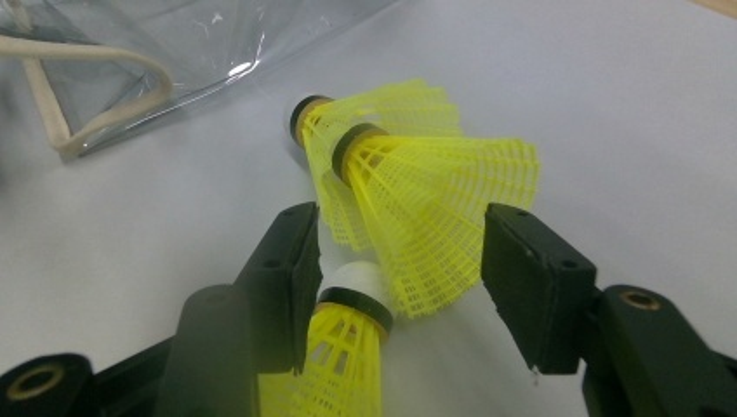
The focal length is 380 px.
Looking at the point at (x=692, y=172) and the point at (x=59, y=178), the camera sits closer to the point at (x=692, y=172).
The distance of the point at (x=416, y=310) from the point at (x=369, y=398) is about 37 mm.
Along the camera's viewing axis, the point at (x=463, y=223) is 147 mm out.
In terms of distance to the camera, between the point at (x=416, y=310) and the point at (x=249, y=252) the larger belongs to the point at (x=249, y=252).
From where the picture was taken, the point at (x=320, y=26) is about 242 mm away.
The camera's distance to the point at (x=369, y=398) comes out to 101 mm.
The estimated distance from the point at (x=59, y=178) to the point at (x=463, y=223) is 207 mm.
